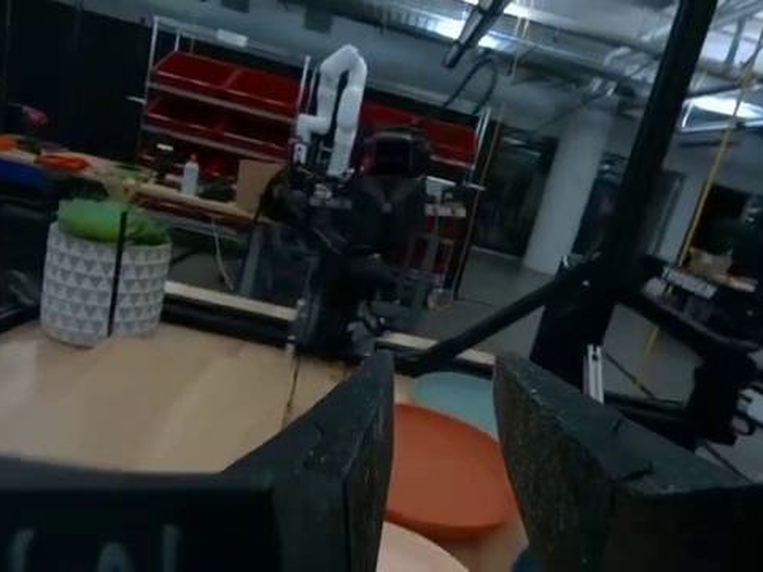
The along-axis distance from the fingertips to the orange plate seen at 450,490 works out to 31.8 centimeters.
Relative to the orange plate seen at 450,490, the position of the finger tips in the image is higher.
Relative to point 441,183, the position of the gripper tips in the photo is lower.
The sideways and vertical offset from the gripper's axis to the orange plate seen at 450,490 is 3.4 centimeters right and 30.6 centimeters down.
